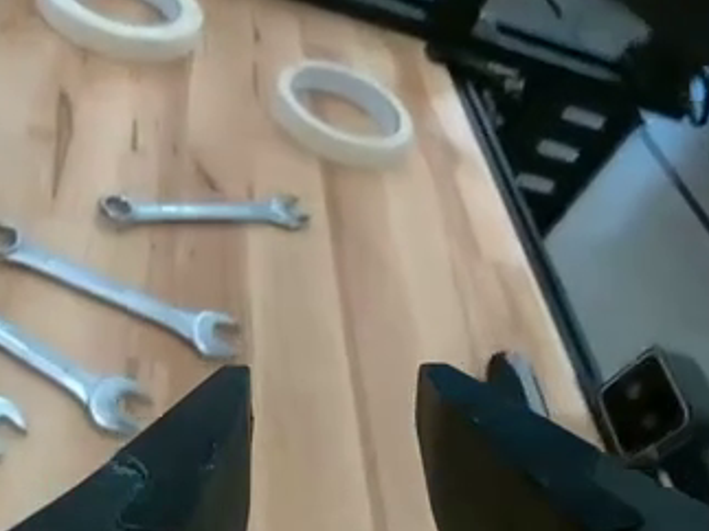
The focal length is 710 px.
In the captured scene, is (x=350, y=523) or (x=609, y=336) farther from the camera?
(x=609, y=336)

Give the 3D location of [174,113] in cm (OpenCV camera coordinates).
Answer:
(-11.3, -9.5, 43.5)

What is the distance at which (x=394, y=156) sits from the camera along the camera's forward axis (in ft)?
1.578

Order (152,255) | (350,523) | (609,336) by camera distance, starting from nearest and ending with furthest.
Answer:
(350,523) < (152,255) < (609,336)

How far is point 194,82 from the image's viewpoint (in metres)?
0.468

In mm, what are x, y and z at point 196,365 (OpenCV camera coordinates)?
(-70, 44, 307)

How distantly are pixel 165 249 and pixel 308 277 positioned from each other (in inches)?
3.00

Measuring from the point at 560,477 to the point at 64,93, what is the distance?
405 mm

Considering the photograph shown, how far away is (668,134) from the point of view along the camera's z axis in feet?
10.312

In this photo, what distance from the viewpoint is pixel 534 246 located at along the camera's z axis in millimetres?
487

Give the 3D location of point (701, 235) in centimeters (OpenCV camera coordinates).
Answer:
(116.5, -10.0, 255.0)

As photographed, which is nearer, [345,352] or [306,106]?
[345,352]

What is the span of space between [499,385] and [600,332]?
64.74 inches

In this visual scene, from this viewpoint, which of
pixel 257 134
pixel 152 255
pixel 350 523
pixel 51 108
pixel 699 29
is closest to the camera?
pixel 699 29

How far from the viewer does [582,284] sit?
203.9cm

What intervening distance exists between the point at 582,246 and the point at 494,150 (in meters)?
1.710

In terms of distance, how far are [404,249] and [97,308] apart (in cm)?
19.1

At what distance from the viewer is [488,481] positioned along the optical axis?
0.261 ft

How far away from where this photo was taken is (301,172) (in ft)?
1.455

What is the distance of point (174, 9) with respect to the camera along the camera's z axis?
19.76 inches

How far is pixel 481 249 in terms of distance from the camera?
0.462m

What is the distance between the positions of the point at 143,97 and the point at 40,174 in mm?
106

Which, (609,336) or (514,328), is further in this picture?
(609,336)
